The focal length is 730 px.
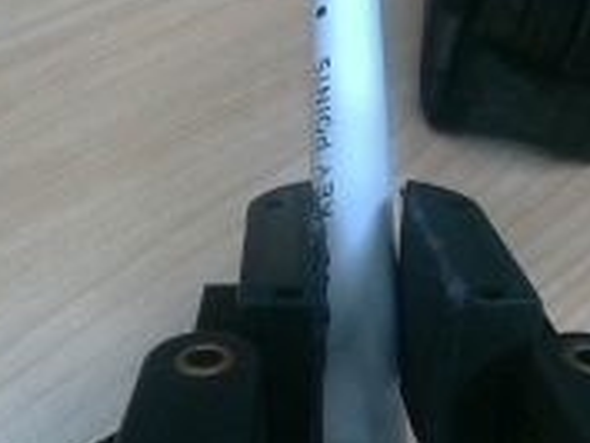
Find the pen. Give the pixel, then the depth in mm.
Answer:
(348, 74), 121 mm

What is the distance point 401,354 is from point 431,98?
101 millimetres

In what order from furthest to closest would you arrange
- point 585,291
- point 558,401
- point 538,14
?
point 585,291
point 538,14
point 558,401

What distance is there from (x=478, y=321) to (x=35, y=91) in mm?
164

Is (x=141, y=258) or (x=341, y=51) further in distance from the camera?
(x=141, y=258)

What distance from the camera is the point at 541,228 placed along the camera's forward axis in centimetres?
17.9

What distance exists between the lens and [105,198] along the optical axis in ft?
0.61

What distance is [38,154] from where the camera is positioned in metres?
0.19

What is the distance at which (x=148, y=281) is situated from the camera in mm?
174

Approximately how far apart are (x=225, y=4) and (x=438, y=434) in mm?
168

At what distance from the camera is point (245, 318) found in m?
0.08

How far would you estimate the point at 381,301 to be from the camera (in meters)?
0.10

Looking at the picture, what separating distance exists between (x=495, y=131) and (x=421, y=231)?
101 millimetres

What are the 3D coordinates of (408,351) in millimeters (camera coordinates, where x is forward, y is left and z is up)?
(96, -15, -17)

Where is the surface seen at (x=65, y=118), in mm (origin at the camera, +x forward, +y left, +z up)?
(199, 63, 28)

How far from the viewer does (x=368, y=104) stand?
11.9cm

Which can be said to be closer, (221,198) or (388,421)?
(388,421)

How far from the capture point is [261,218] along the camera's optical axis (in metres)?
0.10
